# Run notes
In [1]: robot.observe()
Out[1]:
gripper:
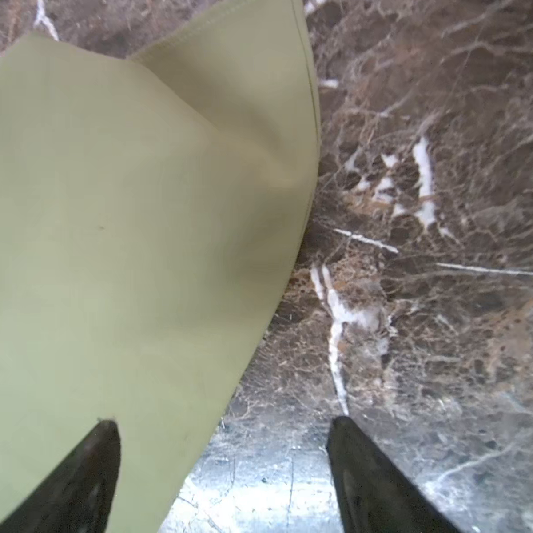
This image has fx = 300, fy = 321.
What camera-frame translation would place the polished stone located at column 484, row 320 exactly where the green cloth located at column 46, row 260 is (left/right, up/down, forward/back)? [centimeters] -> left 21.5, up 2.6 and forward 3.4
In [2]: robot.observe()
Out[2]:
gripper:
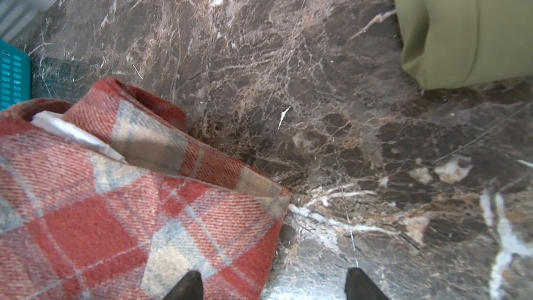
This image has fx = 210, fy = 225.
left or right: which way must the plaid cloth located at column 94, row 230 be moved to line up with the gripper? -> right
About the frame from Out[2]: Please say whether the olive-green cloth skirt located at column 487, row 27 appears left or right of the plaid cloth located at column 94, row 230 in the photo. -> right
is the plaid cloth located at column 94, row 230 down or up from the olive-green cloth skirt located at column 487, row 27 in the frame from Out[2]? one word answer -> down
